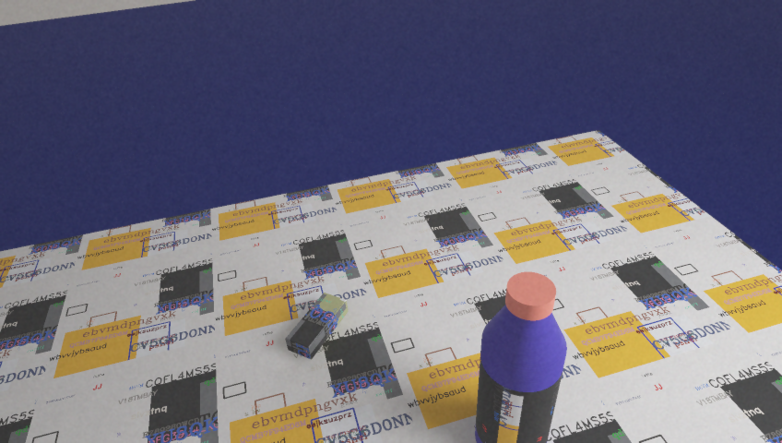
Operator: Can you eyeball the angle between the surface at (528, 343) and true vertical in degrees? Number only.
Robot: 25
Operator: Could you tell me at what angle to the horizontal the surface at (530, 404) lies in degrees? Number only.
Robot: 90
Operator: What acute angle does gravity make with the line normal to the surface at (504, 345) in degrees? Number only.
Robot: 65
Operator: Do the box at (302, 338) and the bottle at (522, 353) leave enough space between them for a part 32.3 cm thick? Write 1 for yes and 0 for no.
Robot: 0
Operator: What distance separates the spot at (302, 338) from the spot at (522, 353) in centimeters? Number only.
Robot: 23.6
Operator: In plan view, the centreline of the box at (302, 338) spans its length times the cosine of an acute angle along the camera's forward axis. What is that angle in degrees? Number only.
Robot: 30
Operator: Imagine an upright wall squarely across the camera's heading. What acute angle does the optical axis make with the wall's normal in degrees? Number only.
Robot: 37
